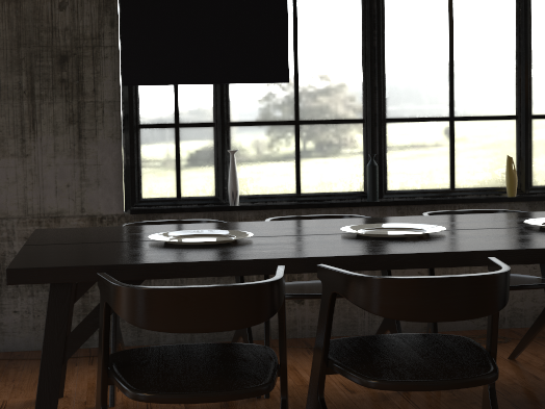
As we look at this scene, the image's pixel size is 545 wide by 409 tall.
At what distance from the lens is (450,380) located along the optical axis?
11.8ft

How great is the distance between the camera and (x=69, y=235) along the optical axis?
4923 mm

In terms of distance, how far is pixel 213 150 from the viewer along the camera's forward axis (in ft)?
22.3

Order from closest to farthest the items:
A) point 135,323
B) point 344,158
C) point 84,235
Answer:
1. point 135,323
2. point 84,235
3. point 344,158

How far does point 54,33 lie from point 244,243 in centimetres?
277

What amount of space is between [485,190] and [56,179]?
3.22 metres

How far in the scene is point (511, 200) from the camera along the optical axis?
278 inches

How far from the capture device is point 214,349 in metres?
4.01

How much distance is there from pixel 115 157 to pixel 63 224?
0.61 metres

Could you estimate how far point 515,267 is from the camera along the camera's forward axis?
7.16 meters

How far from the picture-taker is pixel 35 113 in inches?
253

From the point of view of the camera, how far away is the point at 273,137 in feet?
22.5

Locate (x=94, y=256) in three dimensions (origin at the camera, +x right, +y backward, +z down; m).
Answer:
(-0.80, -4.07, 0.23)

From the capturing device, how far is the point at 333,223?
17.6 feet

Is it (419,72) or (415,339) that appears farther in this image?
(419,72)

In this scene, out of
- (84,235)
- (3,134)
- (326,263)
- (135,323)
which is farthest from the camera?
(3,134)

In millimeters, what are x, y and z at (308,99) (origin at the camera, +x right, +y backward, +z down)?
(264, -6885, -782)

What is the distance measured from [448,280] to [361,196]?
353cm

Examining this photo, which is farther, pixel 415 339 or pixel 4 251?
pixel 4 251

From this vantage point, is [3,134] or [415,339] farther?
[3,134]

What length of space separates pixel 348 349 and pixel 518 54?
3900 millimetres

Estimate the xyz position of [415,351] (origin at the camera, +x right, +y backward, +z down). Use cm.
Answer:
(60, -399, 62)

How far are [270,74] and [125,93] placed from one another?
1.07m
